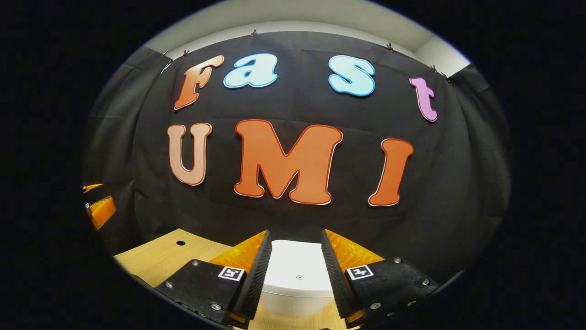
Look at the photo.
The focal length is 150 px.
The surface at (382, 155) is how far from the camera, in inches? 16.7 inches
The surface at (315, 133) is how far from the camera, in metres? 0.431 metres
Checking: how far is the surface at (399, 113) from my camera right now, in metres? 0.406 metres
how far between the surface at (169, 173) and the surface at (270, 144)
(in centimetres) 54.4 centimetres
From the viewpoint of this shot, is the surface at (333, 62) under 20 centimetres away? Nope
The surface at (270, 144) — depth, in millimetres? 443 millimetres
